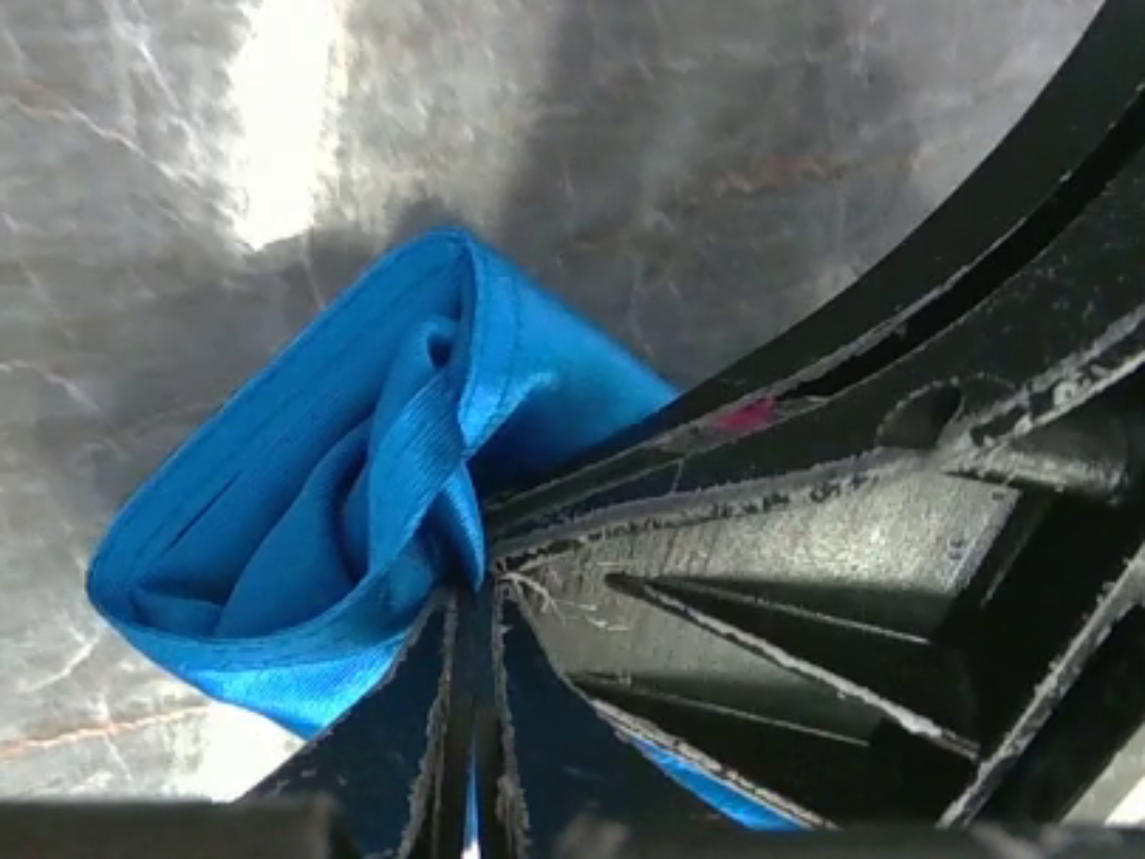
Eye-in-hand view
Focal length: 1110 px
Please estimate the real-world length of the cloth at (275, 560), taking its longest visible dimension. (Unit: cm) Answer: Around 7 centimetres, longest side.
